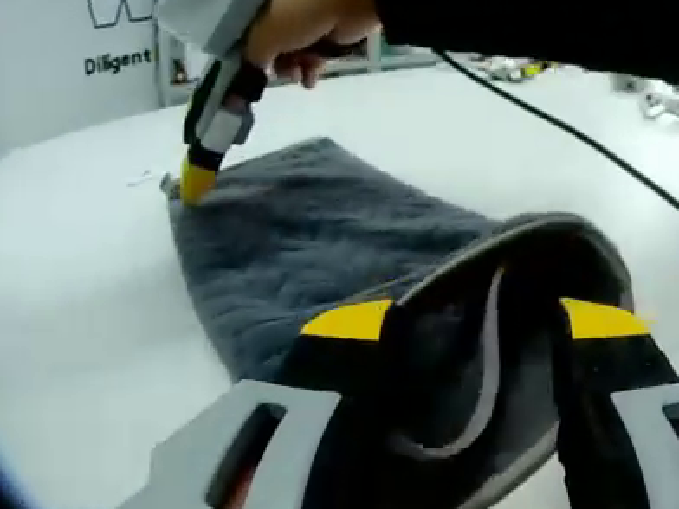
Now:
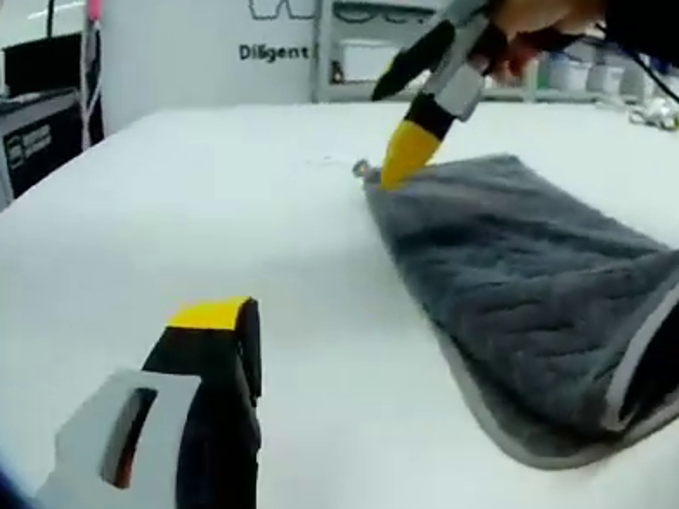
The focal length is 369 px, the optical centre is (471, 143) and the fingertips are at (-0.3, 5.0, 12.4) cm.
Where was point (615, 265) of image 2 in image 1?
[423, 270]
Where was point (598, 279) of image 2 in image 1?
[393, 293]
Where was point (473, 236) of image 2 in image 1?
[261, 250]
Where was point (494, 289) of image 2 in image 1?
[271, 326]
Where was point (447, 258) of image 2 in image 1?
[227, 286]
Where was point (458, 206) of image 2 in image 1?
[249, 212]
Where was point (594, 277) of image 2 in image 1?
[389, 292]
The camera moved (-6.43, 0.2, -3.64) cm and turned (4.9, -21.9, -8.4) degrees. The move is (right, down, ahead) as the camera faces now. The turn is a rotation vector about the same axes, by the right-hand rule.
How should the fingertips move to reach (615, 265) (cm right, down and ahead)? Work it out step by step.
In image 1: (423, 270)
Lens distortion: too large to triangulate
Estimated depth ≈ 19.6 cm
Right of the camera ≈ 8.5 cm
Down from the camera ≈ 7.2 cm
Offset = (right, down, depth) - fingertips = (8.5, 7.2, 19.6) - (-0.3, 5.0, 12.4) = (8.8, 2.2, 7.2) cm
Is that point where the fingertips would close? no
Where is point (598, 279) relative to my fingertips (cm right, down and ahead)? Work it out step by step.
In image 1: (393, 293)
Lens distortion: too large to triangulate
Estimated depth ≈ 18.6 cm
Right of the camera ≈ 7.1 cm
Down from the camera ≈ 7.6 cm
Offset = (right, down, depth) - fingertips = (7.1, 7.6, 18.6) - (-0.3, 5.0, 12.4) = (7.4, 2.6, 6.2) cm
Is that point where the fingertips would close? no
